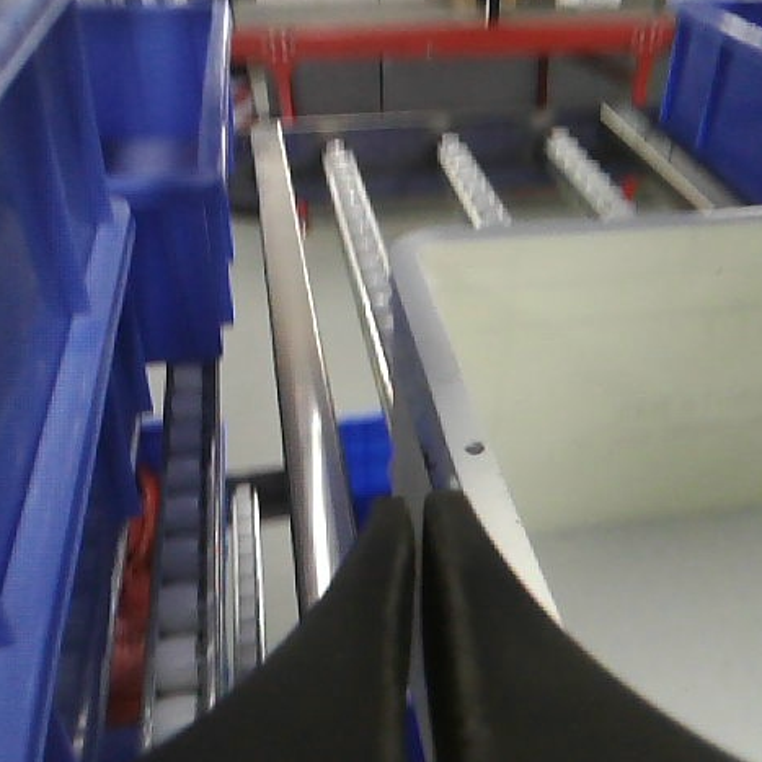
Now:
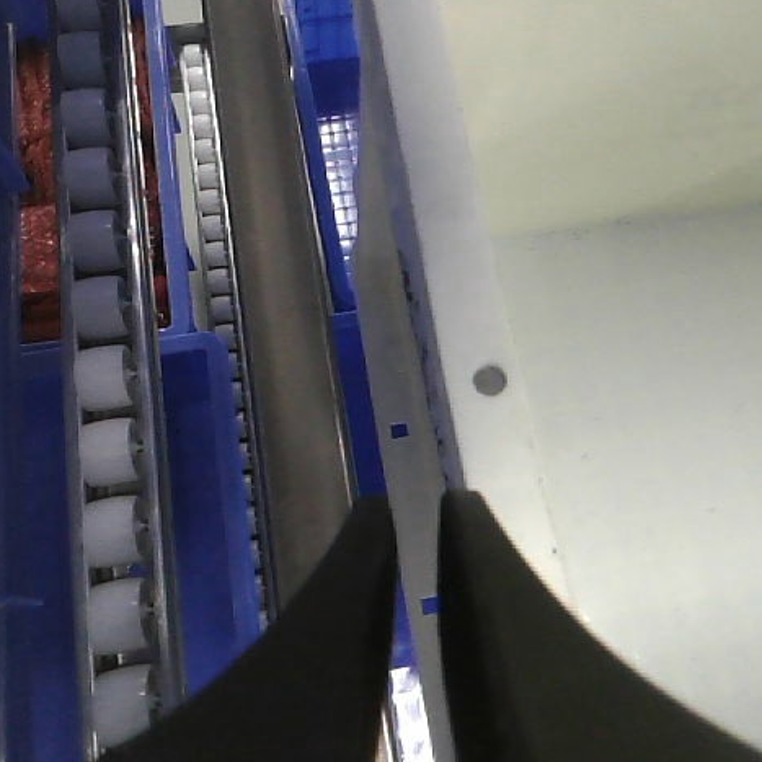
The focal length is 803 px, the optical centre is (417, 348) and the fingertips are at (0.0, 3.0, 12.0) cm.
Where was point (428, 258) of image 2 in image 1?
[438, 402]
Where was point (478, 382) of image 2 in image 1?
[468, 449]
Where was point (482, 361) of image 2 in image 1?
[469, 440]
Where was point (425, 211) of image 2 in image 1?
[435, 379]
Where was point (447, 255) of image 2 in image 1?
[448, 397]
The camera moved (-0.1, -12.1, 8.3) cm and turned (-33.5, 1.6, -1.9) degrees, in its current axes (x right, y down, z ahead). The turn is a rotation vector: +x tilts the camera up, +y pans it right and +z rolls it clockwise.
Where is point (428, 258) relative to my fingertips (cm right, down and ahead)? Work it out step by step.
In image 1: (438, 402)
Lens distortion: small
Corrected for the turn = (438, 402) rotated by (33.5, -1.6, 1.9) degrees = (423, -109)
Disparity in y = -109 - 258 = -367 px
Pixels from centre = -109 - 348 = -457 px
Depth = (focal length * move down - pixels from centre * move ahead) / disparity = (803 * (-12.1) - (-457) * 8.3) / (-367) = (-9716.3 - (-3793.1)) / (-367) = -5923.2 / (-367) = 16.1 cm
Right of the camera = (x - centre x) * depth / focal length = (428 - 417) * 16.1 / 803 = 0.2 cm
Down from the camera = (y - centre y) * depth / focal length = (258 - 348) * 16.1 / 803 = -1.8 cm
From the fingertips = (right, down, depth) - fingertips = (0.2, -1.8, 16.1) - (0.0, 3.0, 12.0) = (0.2, -4.8, 4.1) cm
Between the fingers? no
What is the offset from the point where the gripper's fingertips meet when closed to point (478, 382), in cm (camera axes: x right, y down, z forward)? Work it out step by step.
In image 1: (468, 449)
Lens distortion: small
Corrected for the turn = (468, 449) rotated by (33.5, -1.6, 1.9) degrees = (454, -48)
Disparity in y = -48 - 382 = -430 px
Pixels from centre = -48 - 348 = -396 px
Depth = (focal length * move down - pixels from centre * move ahead) / disparity = (803 * (-12.1) - (-396) * 8.3) / (-430) = (-9716.3 - (-3286.8)) / (-430) = -6429.5 / (-430) = 15.0 cm
Right of the camera = (x - centre x) * depth / focal length = (478 - 417) * 15.0 / 803 = 1.1 cm
Down from the camera = (y - centre y) * depth / focal length = (382 - 348) * 15.0 / 803 = 0.6 cm
From the fingertips = (right, down, depth) - fingertips = (1.1, 0.6, 15.0) - (0.0, 3.0, 12.0) = (1.1, -2.4, 3.0) cm
Between the fingers? no
